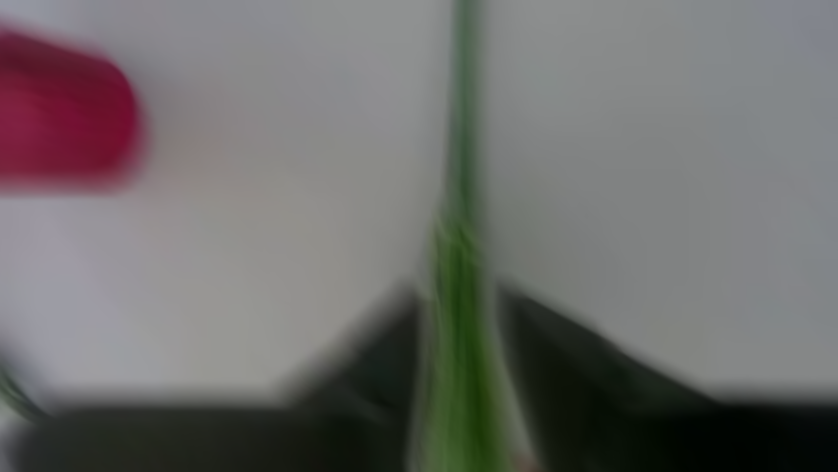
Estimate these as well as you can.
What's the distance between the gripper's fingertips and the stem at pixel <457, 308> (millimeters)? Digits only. 43
